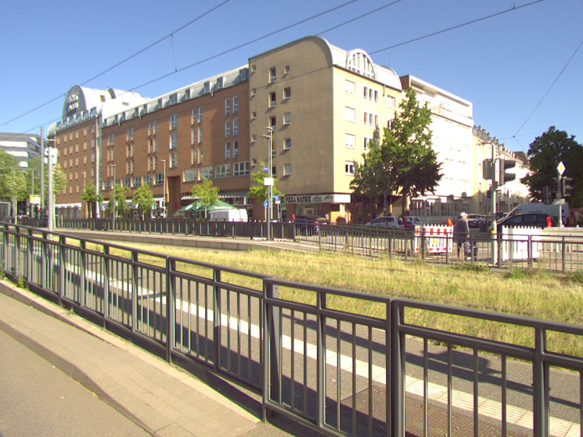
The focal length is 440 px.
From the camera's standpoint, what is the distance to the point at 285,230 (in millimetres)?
18974

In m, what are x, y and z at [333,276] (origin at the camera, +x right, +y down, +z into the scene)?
(0.99, 1.32, 10.25)

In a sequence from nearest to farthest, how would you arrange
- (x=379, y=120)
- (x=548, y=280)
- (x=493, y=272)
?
1. (x=548, y=280)
2. (x=493, y=272)
3. (x=379, y=120)

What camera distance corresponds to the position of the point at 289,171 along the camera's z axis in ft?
155

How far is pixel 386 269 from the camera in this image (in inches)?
445

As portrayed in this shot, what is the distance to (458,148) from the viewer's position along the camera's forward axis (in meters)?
65.5

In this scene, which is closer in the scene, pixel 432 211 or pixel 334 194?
pixel 334 194

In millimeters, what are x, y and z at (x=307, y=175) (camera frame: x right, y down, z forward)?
(1691, -4340, 44992)

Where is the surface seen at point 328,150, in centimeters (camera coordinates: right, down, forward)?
(372, -653, 4288)

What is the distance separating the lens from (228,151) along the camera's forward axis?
184 feet

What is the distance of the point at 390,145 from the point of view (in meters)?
42.2

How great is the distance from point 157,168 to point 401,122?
132 feet

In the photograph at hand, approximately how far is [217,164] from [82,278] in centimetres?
5029

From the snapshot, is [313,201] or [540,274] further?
[313,201]

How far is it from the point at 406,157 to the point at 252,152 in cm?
1877

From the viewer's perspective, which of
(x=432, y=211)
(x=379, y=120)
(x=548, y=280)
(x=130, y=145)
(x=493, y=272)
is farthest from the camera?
(x=130, y=145)

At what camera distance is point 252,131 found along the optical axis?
5132 cm

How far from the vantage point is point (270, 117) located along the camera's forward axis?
161ft

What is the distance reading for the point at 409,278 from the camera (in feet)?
31.5

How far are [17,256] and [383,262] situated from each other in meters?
8.69

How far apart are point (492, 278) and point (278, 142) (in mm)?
40007

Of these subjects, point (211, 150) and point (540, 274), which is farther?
point (211, 150)

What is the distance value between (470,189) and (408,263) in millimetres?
61952
